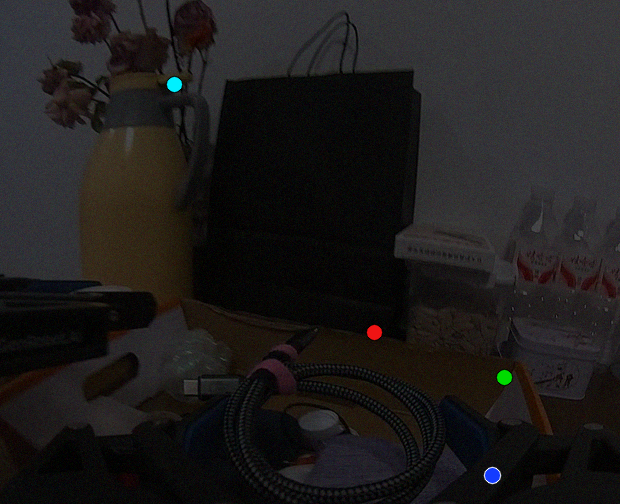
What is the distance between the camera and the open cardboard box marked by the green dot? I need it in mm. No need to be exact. Around 268 mm.
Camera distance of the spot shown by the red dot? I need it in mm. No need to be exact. Around 417 mm.
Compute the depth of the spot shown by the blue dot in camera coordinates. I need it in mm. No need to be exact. Around 58 mm.
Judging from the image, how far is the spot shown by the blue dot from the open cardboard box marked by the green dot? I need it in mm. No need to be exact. Around 250 mm.
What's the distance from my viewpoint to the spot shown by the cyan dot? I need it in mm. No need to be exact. Around 367 mm.
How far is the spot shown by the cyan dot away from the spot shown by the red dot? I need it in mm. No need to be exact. Around 358 mm.
